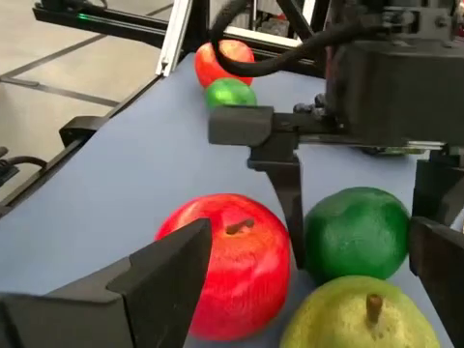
Operator: Swinging the camera to the left, is the pear seen at (358, 313) lost from view earlier or later than the middle of the current shot?
Robot: earlier
Operator: From the camera's view, which of left or right makes the statement 'the red apple seen at (242, 300) lies to the ___ of the pear seen at (358, 313)' true?
Robot: left
